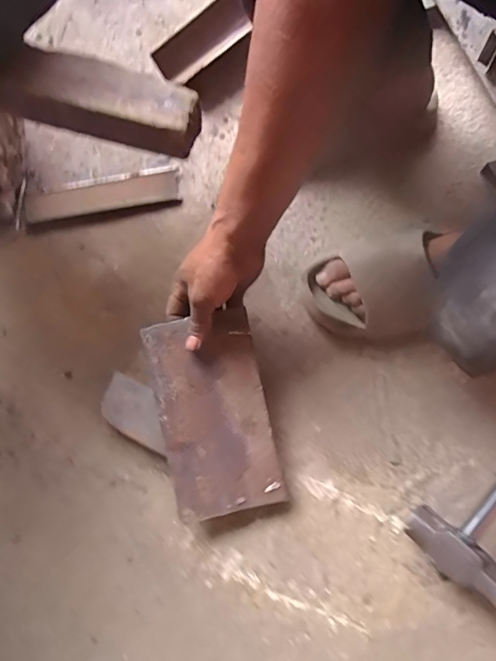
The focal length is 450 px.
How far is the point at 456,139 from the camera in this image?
2.014 ft

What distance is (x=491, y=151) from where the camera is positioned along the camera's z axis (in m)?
0.60

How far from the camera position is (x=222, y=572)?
1.624ft

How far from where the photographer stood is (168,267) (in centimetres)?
58.3

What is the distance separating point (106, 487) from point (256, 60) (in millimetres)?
457

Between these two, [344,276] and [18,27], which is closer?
[18,27]

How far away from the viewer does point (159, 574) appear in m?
0.49

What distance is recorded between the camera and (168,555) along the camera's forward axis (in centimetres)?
50.1

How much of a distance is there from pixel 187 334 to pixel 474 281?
0.920 feet

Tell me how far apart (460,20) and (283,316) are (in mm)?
461

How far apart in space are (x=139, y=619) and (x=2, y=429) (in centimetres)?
26.6

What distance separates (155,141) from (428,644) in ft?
1.90

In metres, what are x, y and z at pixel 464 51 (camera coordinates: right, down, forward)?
(0.304, -0.392, 0.635)

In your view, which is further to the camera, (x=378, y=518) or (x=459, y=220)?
(x=459, y=220)

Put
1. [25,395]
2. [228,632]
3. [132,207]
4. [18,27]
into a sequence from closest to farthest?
[18,27] < [228,632] < [25,395] < [132,207]

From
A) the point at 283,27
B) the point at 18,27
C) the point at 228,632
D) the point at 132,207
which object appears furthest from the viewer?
the point at 132,207

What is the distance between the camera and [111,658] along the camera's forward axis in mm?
475

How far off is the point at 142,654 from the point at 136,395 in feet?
0.89

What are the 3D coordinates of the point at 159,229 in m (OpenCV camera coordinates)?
(-0.118, -0.134, 0.598)

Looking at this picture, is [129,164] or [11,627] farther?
[129,164]

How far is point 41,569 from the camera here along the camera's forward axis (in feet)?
1.65

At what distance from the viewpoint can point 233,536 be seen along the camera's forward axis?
19.81 inches

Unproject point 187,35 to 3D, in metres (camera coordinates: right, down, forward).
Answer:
(-0.086, -0.417, 0.638)
